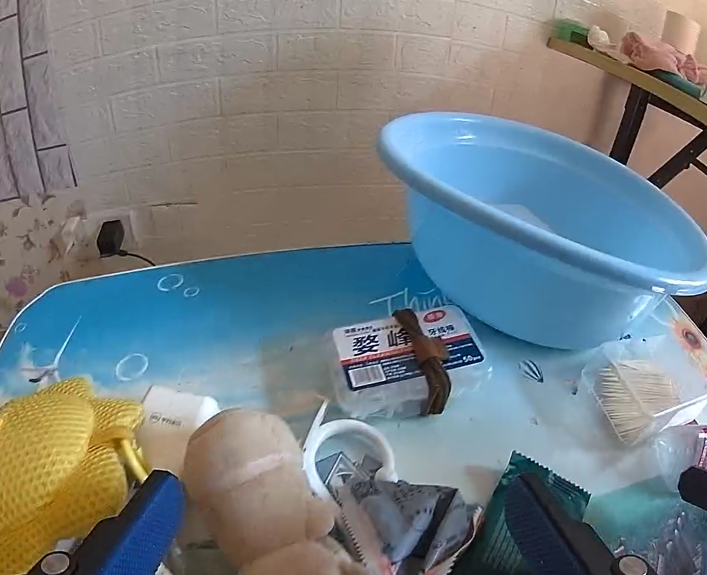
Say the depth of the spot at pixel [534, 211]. 37.5 centimetres
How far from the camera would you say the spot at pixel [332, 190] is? 80.4 centimetres
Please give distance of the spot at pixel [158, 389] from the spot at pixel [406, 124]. 25.1 centimetres
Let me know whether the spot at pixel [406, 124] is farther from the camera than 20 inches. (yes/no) no
